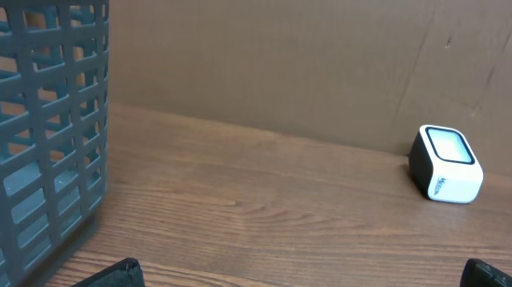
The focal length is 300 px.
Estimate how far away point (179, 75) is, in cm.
60.8
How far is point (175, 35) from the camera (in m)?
0.575
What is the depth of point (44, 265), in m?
0.249
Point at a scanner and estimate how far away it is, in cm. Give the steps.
Location: (447, 165)
Endpoints: (409, 159), (482, 170)
Size in the image = sqrt((482 - 409)^2 + (170 - 159)^2) = 74 px
Actual size: about 11.9 cm
Depth = focal length * actual size / size in the image = 300 * 11.9 / 74 = 48.2 cm
